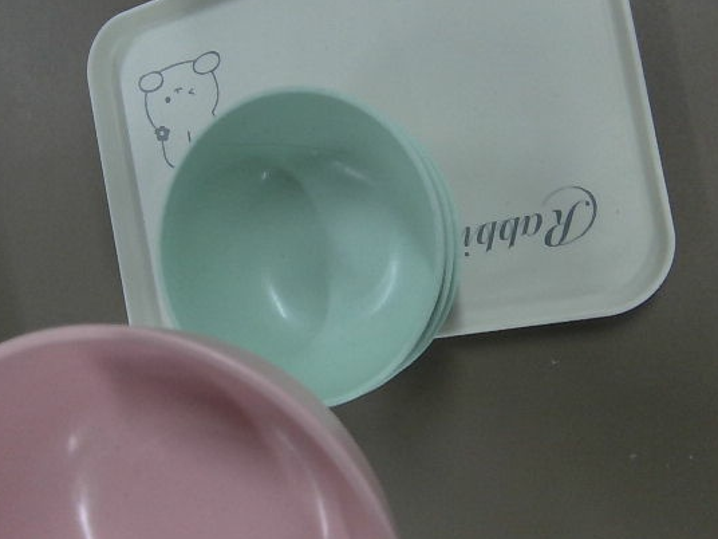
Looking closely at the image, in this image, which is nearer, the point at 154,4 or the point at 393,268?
the point at 393,268

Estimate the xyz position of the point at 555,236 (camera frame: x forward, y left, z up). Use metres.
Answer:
(0.303, -0.096, 0.016)

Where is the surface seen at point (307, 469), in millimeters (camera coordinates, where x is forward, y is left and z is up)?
(191, 16, -61)

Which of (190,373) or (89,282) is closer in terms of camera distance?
(190,373)

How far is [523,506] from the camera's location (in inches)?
12.52

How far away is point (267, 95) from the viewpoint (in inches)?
10.17

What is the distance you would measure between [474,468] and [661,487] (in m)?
0.087

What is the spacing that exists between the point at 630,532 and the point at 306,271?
203mm

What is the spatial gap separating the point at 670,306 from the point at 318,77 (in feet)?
0.702

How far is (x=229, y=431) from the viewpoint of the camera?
196mm

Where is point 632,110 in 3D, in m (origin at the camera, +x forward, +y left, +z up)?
(0.288, -0.127, 0.074)

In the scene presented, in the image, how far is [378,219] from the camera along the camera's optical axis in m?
0.314

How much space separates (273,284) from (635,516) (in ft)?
0.688

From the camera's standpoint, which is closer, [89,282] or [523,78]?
[523,78]

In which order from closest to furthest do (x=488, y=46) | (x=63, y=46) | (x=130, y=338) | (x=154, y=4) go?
1. (x=130, y=338)
2. (x=488, y=46)
3. (x=154, y=4)
4. (x=63, y=46)

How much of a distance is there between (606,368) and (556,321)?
33mm

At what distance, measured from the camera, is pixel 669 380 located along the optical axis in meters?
0.292

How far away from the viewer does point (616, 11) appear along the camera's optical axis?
0.944 feet

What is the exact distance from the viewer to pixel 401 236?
1.012 ft

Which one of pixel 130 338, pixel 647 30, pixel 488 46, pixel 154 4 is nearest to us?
pixel 130 338

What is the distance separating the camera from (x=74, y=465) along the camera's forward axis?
0.200m

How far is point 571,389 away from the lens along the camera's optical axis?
0.307 metres

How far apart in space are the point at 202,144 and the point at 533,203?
0.161 m
